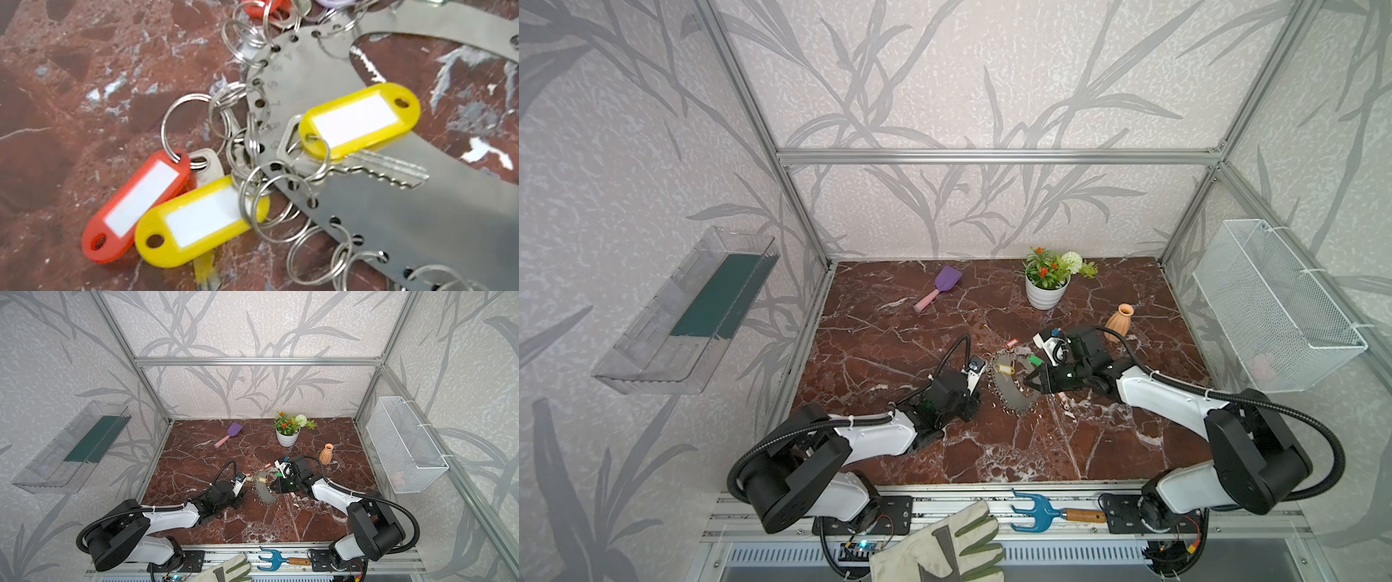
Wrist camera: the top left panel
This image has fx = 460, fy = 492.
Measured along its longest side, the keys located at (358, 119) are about 5 cm.
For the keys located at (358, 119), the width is 2 cm.
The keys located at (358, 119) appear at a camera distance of 17 cm.
